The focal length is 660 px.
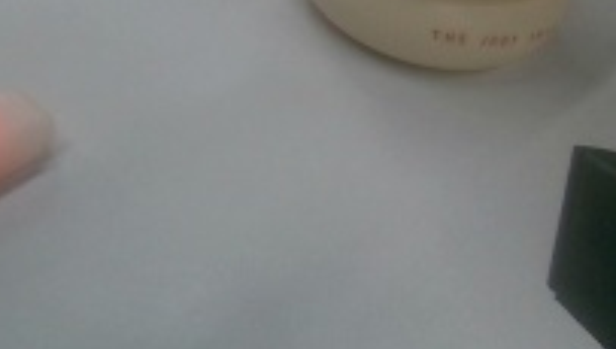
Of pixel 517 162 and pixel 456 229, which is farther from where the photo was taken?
pixel 517 162

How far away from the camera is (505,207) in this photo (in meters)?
0.21

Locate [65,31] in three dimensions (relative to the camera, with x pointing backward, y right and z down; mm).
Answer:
(-219, -85, -50)

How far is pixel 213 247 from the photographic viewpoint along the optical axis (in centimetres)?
17.6

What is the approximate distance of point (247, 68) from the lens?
0.23 m

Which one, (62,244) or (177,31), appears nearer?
(62,244)

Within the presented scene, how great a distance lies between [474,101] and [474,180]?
39 mm

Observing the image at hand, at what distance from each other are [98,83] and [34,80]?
21mm

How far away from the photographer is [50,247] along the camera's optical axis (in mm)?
163

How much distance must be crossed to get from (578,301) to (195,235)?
0.351 ft

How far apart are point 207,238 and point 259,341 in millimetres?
32

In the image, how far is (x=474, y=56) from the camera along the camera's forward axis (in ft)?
0.78

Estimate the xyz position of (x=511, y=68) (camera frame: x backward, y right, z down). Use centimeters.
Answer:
(-26.3, 7.5, -4.1)

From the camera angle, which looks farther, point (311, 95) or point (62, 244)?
point (311, 95)

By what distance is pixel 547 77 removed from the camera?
26.4 centimetres

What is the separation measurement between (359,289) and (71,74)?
0.370 ft

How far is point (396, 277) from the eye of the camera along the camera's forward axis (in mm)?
185

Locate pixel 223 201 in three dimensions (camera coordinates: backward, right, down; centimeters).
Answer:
(-18.7, -2.4, 0.8)

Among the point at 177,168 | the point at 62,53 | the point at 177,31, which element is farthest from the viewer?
the point at 177,31

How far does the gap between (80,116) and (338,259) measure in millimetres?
88

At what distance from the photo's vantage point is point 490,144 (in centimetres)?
23.0

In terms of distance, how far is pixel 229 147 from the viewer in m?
0.20

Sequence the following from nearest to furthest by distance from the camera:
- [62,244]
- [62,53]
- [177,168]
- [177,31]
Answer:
[62,244] < [177,168] < [62,53] < [177,31]
